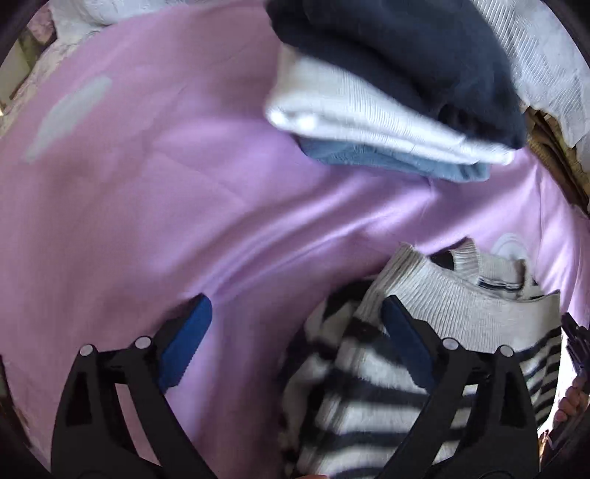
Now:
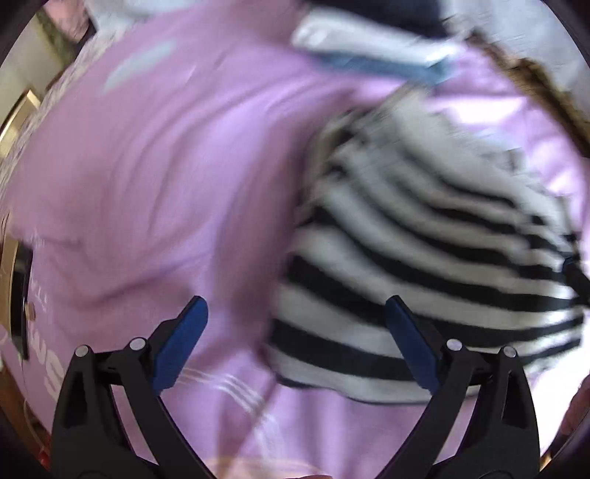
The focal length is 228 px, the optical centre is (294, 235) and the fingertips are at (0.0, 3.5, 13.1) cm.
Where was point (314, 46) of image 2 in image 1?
[301, 130]
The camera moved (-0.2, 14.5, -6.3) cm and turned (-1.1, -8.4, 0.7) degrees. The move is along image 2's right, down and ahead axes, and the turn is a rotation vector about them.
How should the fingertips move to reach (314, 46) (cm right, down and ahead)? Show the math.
In image 1: (301, 130)
Lens distortion: too large to triangulate
Depth ≈ 17.9 cm
Right of the camera ≈ 2.1 cm
Down from the camera ≈ -20.1 cm
Offset = (right, down, depth) - fingertips = (2.1, -20.1, 17.9) - (0.0, 3.5, 13.1) = (2.1, -23.6, 4.8) cm
Between the fingers? no
